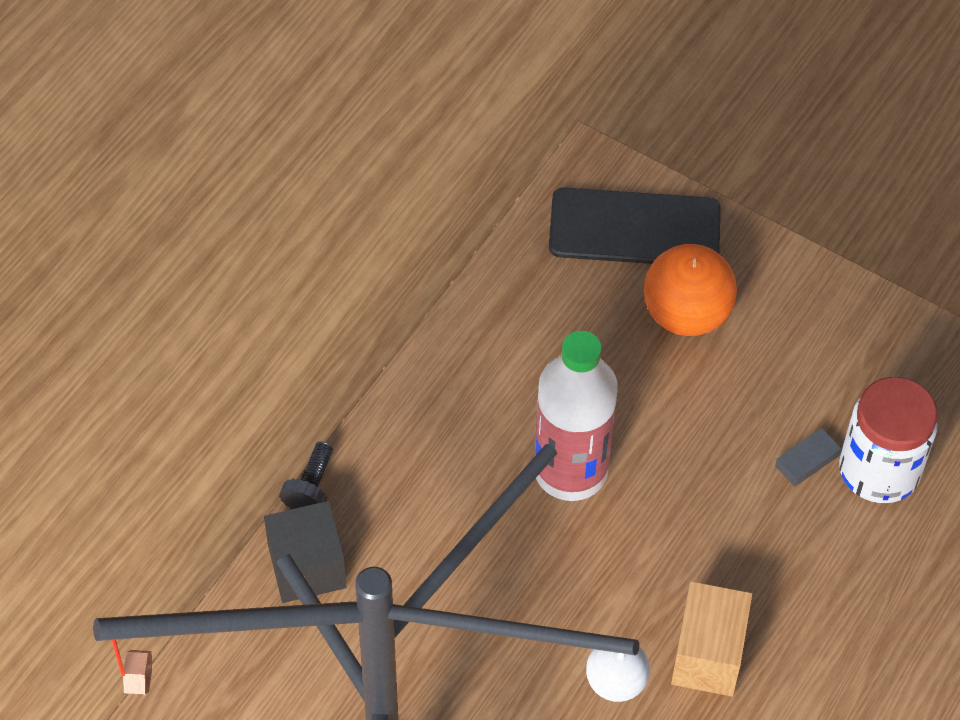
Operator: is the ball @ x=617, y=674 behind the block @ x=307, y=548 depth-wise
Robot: No
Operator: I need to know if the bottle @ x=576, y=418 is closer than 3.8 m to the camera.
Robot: Yes
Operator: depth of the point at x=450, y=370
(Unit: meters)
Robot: 2.03 m
